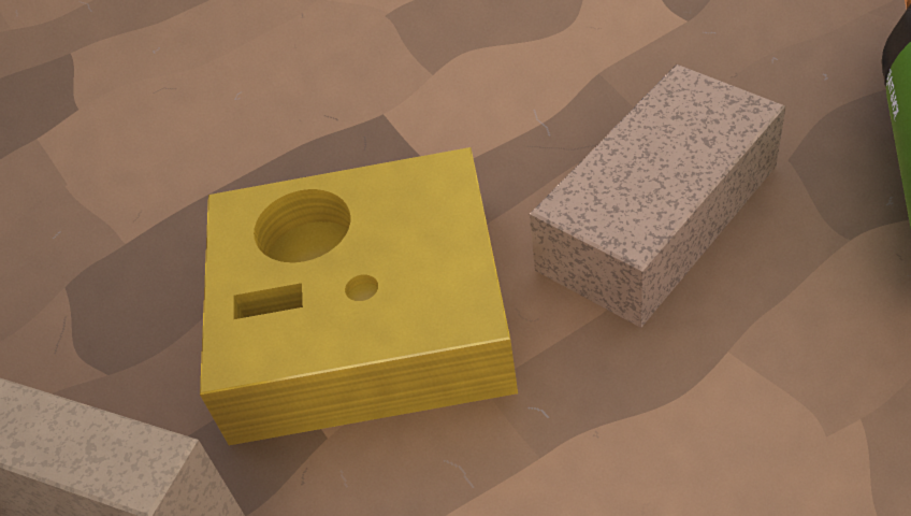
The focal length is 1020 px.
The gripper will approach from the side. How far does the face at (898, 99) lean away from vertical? 10 deg.
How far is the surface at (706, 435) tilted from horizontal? 0 deg.
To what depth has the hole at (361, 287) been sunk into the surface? 4 millimetres.
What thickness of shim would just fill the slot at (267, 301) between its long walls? 9 millimetres.
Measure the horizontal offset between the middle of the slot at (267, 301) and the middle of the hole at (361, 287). 28 millimetres.
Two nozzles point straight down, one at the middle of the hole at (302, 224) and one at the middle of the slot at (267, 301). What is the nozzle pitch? 31 millimetres.
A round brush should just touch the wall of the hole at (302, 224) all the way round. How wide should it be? 31 millimetres.
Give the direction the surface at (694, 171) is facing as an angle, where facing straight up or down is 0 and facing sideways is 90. 0 deg.
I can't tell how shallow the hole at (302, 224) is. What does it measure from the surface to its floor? 16 millimetres.
